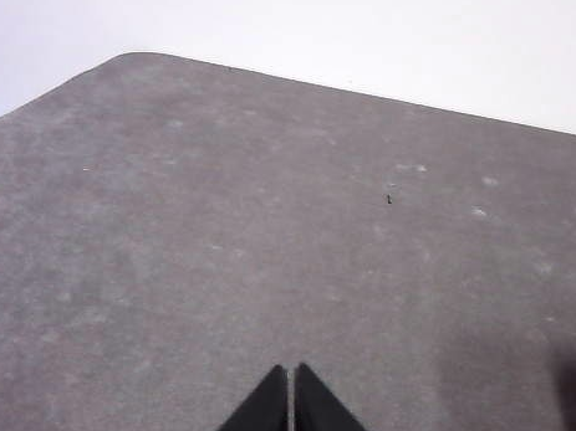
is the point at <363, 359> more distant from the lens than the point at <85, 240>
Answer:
No.
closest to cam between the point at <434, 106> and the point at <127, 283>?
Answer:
The point at <127, 283>.
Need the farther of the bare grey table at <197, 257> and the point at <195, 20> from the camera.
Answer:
The point at <195, 20>.
